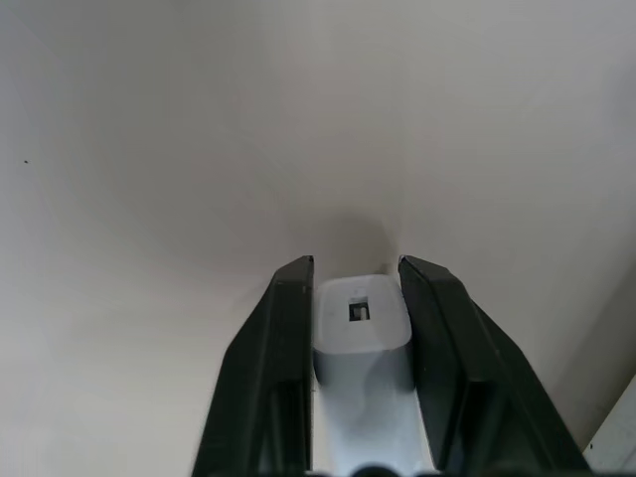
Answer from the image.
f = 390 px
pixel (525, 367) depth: 6.3 centimeters
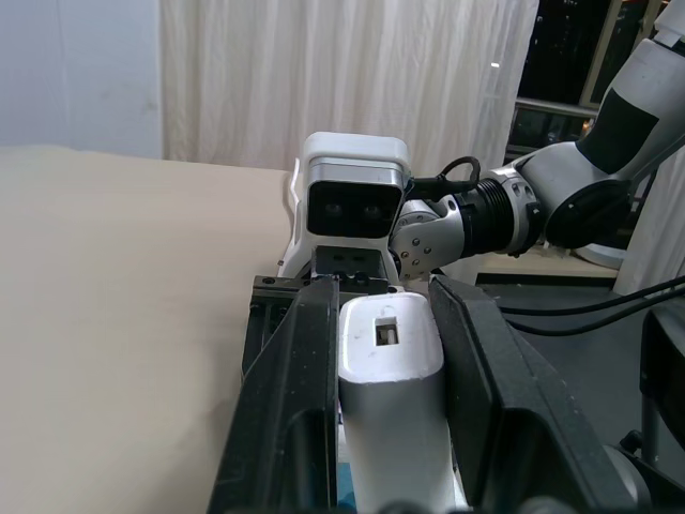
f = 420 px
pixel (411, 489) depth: 8.9 centimeters
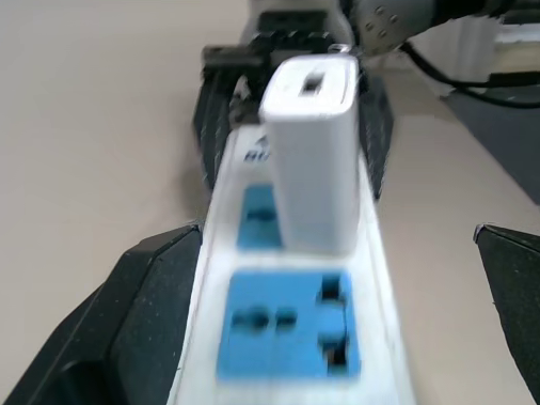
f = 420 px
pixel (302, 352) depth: 10.5 centimeters
